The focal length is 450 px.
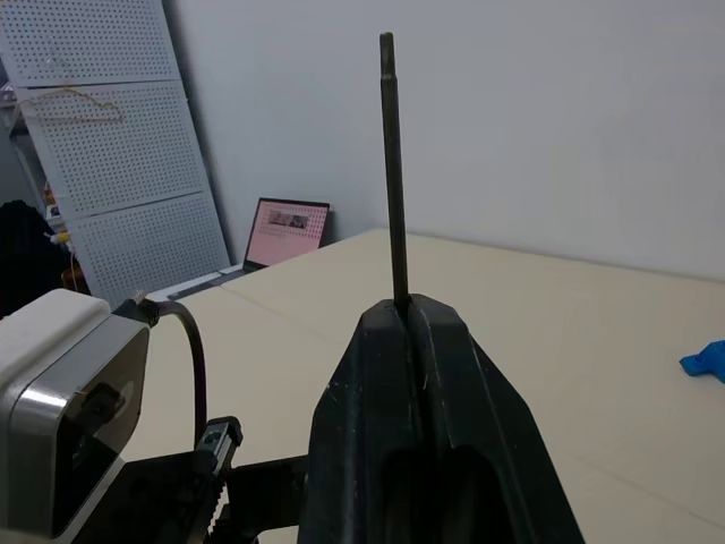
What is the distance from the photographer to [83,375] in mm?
102

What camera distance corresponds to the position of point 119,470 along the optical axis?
5.52 inches

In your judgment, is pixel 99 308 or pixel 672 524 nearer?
pixel 99 308

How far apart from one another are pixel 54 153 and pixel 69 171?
2.17 inches

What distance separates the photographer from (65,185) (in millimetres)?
1205

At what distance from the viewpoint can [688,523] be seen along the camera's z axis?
26.7 centimetres

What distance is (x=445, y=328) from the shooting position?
0.076 meters

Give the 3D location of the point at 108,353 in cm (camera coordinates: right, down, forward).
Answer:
(-6.1, 2.0, 11.0)

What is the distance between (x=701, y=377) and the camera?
39.1 centimetres

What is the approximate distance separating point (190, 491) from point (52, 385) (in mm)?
63

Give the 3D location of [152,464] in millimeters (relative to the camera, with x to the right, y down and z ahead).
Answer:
(-67, 63, 146)

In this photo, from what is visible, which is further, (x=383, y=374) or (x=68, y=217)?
(x=68, y=217)

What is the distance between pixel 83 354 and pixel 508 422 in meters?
0.098

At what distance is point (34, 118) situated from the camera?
1.135 meters

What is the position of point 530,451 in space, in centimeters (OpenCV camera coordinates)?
(2.4, 2.4, 6.0)

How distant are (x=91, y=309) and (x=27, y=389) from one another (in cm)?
3.0

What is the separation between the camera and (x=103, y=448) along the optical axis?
12.2cm

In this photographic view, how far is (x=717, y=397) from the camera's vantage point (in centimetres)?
36.6

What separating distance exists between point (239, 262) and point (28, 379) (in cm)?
143.5

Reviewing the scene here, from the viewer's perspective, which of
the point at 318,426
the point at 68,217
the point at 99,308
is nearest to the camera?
the point at 318,426

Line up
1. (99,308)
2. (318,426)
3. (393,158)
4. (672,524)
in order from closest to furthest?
(318,426), (393,158), (99,308), (672,524)

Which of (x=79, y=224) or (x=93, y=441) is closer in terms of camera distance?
(x=93, y=441)
